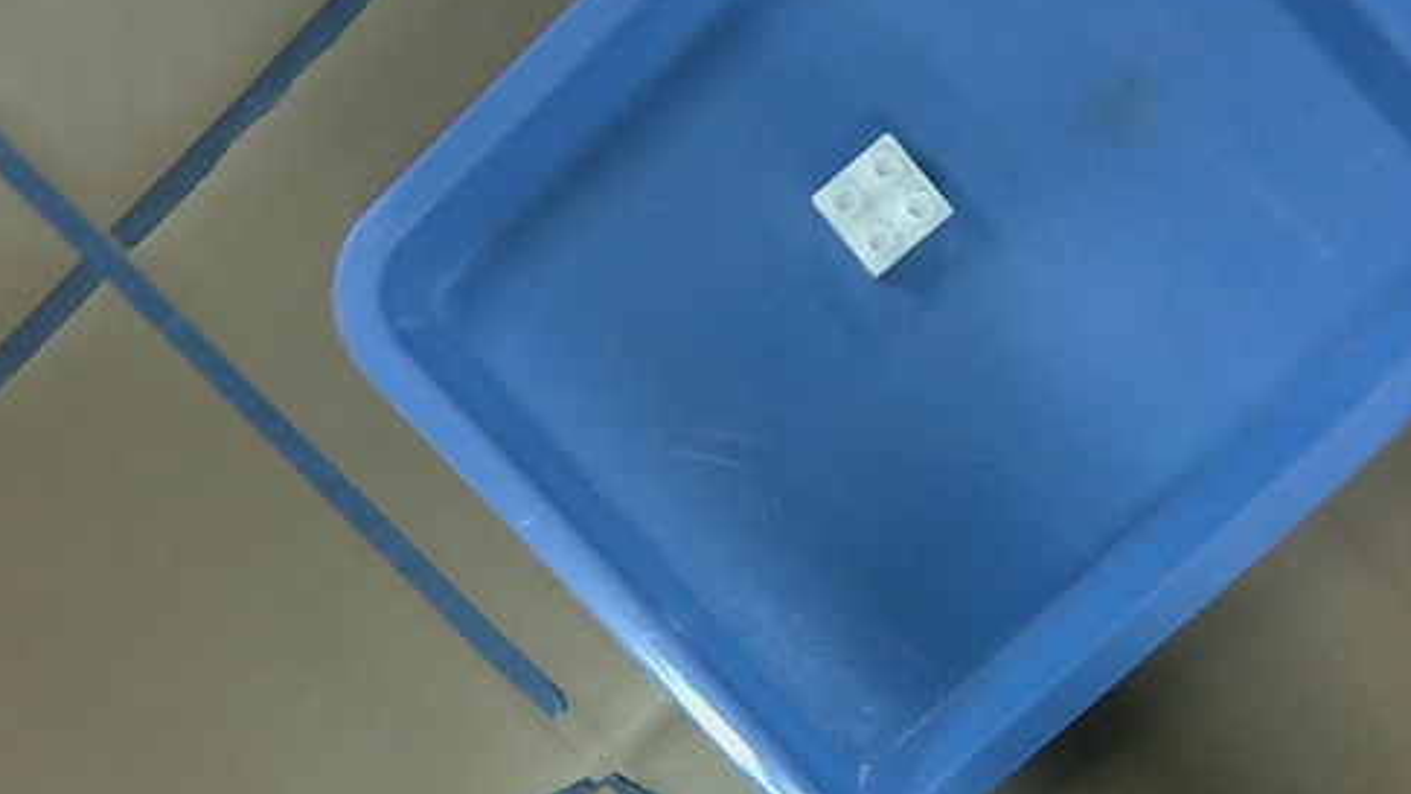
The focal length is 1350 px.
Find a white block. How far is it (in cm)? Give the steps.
Position in the image: (880, 205)
Opposite edges: (847, 163), (916, 246)
Apparent size = √((916 − 847)² + (246 − 163)²) = 108 px
Real size ≈ 3.3 cm
Distance from the camera = focal length × real size / apparent size = 1350 × 3.3 / 108 = 41.2 cm
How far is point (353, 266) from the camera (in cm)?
41.4
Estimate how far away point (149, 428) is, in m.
0.456
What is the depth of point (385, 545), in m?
0.457
